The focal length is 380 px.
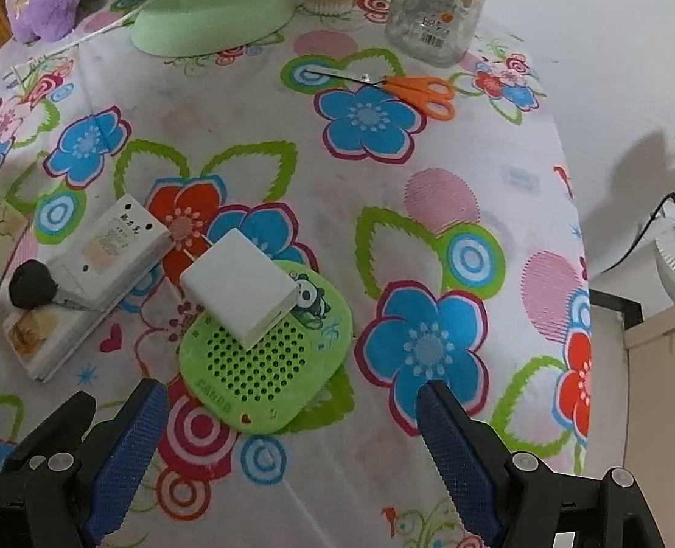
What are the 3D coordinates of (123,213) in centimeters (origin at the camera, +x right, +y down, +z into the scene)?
(-12.7, -3.7, 19.7)

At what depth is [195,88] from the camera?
26.8cm

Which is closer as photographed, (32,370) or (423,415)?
(423,415)

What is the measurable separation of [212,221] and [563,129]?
56.5 centimetres

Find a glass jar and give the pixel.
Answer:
(442, 8)

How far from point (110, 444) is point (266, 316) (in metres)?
0.102

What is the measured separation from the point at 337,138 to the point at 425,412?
0.203 meters

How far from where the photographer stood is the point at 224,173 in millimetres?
236

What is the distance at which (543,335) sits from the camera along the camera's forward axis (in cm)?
21.4

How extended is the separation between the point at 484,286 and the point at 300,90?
0.201m

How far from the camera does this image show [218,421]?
0.583ft

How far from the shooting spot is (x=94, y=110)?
0.254 meters

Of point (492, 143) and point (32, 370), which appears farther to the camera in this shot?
point (492, 143)

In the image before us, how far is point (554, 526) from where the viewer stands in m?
0.052

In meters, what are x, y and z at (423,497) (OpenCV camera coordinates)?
(0.049, 0.118, 0.171)

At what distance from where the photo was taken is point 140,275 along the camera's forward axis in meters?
0.199

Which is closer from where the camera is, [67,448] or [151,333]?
[67,448]

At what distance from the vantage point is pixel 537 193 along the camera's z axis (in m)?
0.258
